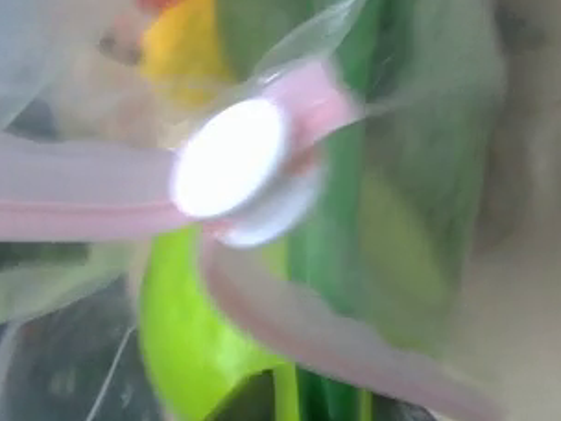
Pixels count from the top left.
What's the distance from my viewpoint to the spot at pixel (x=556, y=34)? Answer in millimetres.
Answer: 262 millimetres
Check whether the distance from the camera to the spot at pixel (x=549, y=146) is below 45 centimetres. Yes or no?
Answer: yes
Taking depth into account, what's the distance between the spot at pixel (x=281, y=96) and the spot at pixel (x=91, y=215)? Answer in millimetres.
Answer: 27 millimetres
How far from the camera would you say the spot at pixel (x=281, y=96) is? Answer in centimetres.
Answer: 9.4 centimetres
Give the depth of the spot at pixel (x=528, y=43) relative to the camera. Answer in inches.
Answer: 10.6 inches
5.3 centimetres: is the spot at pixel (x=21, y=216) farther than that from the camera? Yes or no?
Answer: yes
